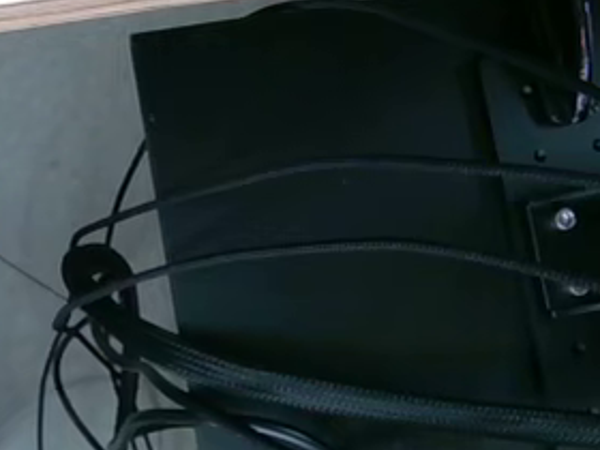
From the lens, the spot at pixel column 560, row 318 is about 0.388 meters away.
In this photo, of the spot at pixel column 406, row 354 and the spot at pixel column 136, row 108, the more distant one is the spot at pixel column 136, row 108.
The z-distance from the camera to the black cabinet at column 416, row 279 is 0.384 meters.
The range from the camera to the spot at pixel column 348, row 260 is 0.379 meters.
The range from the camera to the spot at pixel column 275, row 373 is 0.349 meters.
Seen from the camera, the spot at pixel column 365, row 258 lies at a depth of 0.380 meters.
